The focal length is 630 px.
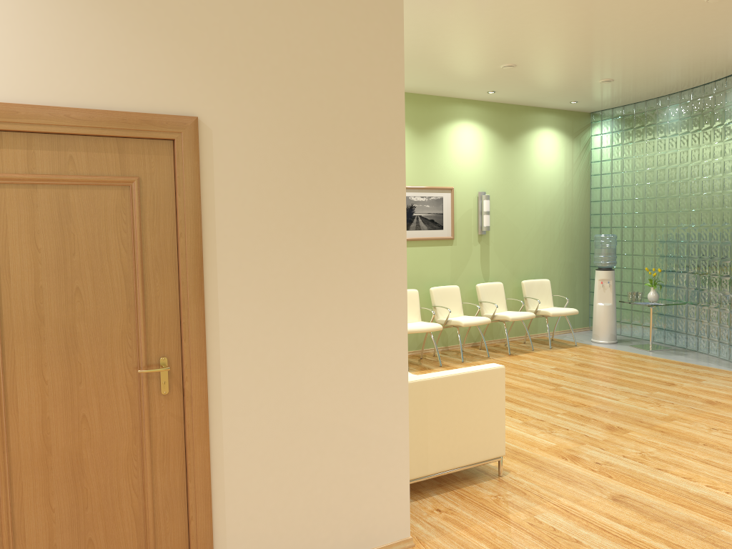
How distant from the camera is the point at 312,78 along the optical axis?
2.87 metres

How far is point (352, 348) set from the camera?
3.06 m

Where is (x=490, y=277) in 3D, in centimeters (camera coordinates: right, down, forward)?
(173, 4, 884)

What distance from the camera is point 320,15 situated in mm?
2877

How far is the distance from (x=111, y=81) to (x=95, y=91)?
7 centimetres

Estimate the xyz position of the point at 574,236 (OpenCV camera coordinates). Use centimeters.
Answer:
(317, -57, 965)

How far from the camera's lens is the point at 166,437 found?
2641 mm

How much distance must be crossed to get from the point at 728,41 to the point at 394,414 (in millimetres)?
5176

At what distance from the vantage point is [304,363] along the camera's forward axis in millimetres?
2933

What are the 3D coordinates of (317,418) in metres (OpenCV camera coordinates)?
(-0.23, 0.68, 2.98)

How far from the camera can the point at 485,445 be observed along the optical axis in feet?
13.4

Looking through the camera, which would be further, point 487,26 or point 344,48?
point 487,26

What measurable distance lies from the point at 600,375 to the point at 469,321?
1.63 meters

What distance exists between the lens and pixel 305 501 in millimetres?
2973

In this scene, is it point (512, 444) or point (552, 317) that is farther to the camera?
point (552, 317)

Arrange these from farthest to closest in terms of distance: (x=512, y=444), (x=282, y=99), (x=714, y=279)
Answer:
1. (x=714, y=279)
2. (x=512, y=444)
3. (x=282, y=99)

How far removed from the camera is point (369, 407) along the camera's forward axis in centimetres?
312

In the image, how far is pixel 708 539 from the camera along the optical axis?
10.9 ft

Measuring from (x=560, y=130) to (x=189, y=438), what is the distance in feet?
26.7

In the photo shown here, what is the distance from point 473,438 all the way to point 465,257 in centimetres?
478

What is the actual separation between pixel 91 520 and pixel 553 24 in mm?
5006

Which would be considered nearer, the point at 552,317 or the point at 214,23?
the point at 214,23

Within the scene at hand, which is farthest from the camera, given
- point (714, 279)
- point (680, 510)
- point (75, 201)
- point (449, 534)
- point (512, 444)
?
point (714, 279)
